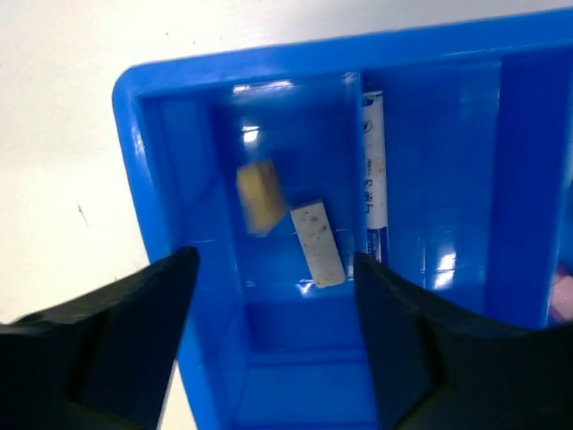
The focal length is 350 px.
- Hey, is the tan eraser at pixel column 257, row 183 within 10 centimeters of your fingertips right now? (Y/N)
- Y
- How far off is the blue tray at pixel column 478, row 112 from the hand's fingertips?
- Looks like 13.9 centimeters.
